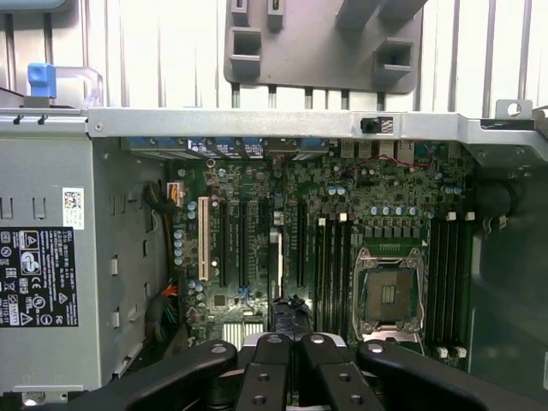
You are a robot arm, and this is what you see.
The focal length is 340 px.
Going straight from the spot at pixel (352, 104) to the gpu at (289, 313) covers 28.2 centimetres.
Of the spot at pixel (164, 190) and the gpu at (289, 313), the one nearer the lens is the gpu at (289, 313).
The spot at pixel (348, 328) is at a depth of 36.7 centimetres.
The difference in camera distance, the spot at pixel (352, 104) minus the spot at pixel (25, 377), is 15.3 centimetres.
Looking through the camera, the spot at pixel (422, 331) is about 36.8 centimetres away.
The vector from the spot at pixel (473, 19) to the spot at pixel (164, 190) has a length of 38.3 centimetres.
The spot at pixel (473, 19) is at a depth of 36.8 centimetres.
